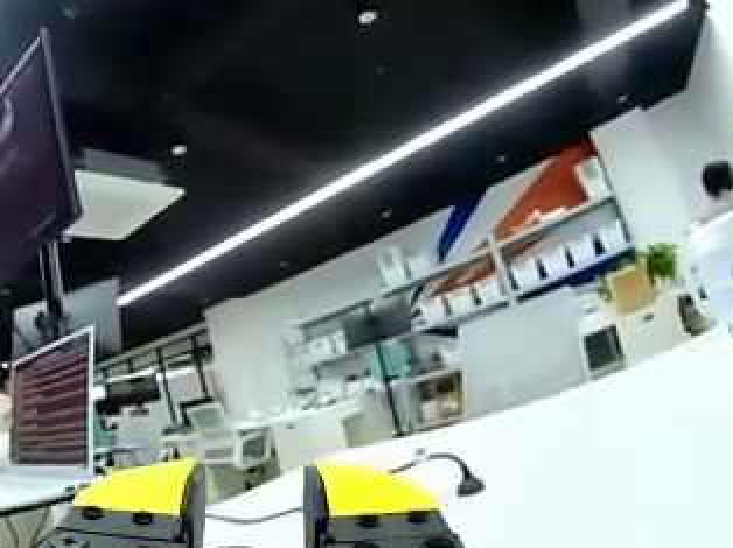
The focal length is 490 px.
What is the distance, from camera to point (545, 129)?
4905mm

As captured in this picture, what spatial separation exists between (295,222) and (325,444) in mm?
2492

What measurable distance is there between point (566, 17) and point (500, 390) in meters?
3.042

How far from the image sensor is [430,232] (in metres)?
5.938

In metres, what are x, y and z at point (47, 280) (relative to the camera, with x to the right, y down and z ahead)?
(-0.598, 0.022, 0.789)

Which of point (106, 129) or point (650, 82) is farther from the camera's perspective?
point (650, 82)

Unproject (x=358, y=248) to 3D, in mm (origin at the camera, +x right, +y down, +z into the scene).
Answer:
(-100, -317, 6083)

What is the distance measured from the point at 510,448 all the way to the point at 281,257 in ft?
16.888

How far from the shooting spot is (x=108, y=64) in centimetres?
229.0

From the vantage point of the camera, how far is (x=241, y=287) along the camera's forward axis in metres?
6.056

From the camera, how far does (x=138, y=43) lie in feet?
7.365

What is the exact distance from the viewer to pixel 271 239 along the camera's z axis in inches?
205.66

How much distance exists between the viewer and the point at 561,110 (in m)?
4.642

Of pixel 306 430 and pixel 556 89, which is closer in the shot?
pixel 306 430

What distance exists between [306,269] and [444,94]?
9.815ft

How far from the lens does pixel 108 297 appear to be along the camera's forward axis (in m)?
1.913

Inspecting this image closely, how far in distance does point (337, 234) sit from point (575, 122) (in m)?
3.055

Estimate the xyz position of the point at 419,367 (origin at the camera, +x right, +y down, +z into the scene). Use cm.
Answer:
(65.0, 110.8, 579.0)

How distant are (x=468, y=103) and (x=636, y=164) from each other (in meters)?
2.185

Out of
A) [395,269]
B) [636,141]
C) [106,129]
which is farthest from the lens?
[395,269]

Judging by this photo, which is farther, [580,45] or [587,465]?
[580,45]

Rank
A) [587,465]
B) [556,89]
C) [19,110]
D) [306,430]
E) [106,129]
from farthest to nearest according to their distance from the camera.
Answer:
[556,89], [306,430], [106,129], [19,110], [587,465]

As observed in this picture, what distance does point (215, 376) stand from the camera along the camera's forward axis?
5501 millimetres
